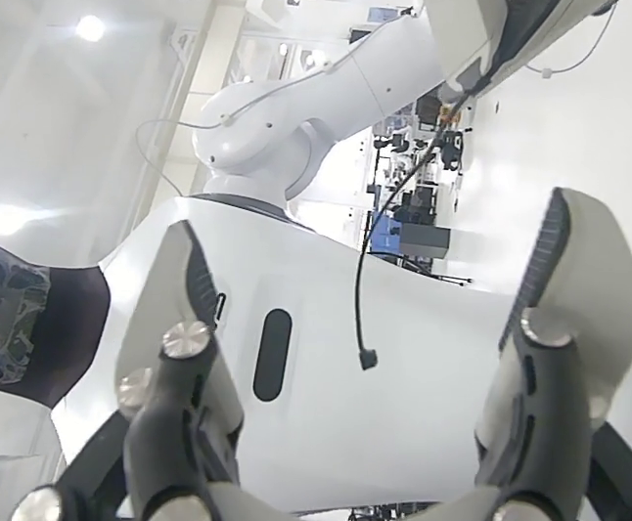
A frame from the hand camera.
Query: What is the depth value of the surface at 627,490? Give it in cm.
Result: Roughly 7.2 cm
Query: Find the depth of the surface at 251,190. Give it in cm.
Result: Roughly 49.6 cm
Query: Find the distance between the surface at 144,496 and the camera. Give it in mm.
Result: Roughly 67 mm
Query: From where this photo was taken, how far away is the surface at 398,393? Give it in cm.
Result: Roughly 41.6 cm
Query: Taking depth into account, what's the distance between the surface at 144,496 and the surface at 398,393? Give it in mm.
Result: Roughly 373 mm
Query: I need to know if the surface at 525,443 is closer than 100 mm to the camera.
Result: Yes
